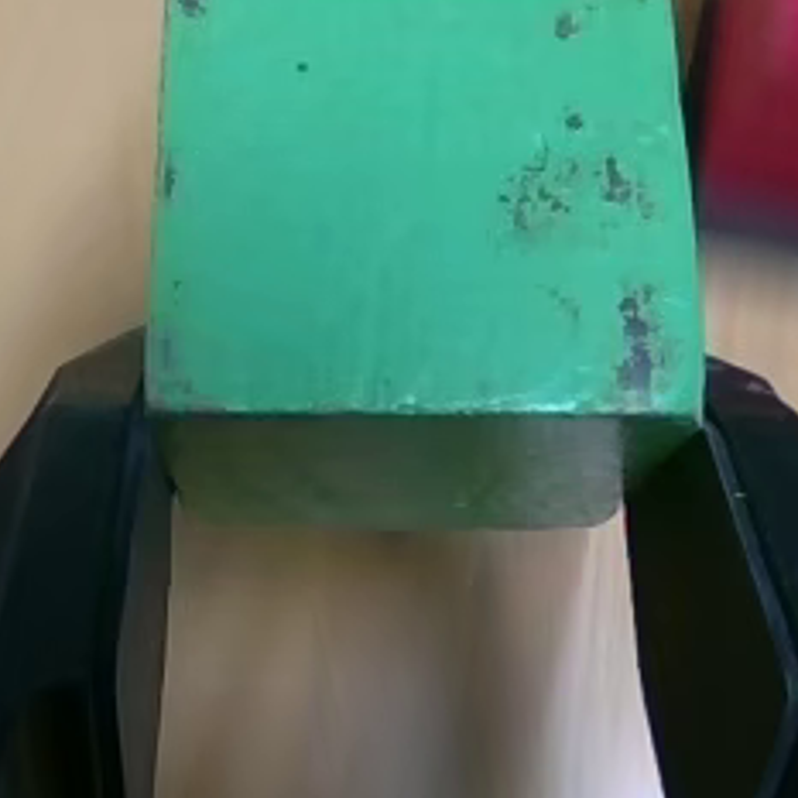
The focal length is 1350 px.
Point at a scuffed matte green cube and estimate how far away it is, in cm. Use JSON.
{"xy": [426, 176], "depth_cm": 9.5}
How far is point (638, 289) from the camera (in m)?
0.093
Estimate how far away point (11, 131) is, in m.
0.189
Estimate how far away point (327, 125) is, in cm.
9.7
